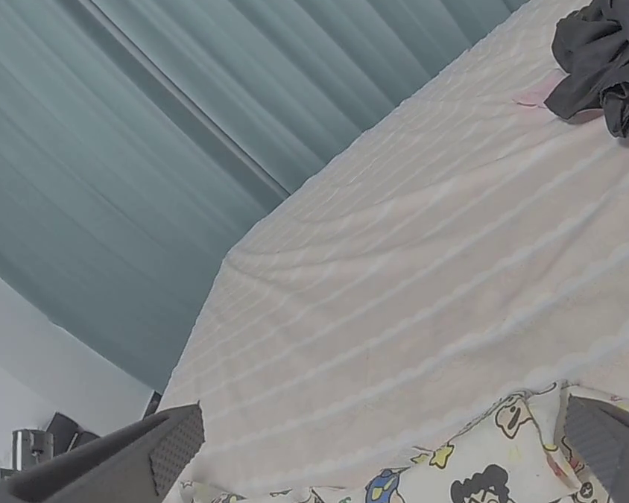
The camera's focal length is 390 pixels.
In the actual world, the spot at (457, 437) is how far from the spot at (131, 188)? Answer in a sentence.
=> The vector from the spot at (457, 437) to the spot at (131, 188) has a length of 1790 millimetres.
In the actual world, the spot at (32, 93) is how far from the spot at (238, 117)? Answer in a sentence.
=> The vector from the spot at (32, 93) to the spot at (238, 117) has a length of 994 millimetres.
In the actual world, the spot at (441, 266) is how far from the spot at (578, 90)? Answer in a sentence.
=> The vector from the spot at (441, 266) to the spot at (578, 90) has a length of 292 millimetres.
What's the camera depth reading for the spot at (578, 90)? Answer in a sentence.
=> The spot at (578, 90) appears at a camera distance of 386 millimetres.
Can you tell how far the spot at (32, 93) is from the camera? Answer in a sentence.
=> From the viewpoint of this photo, the spot at (32, 93) is 1476 millimetres away.
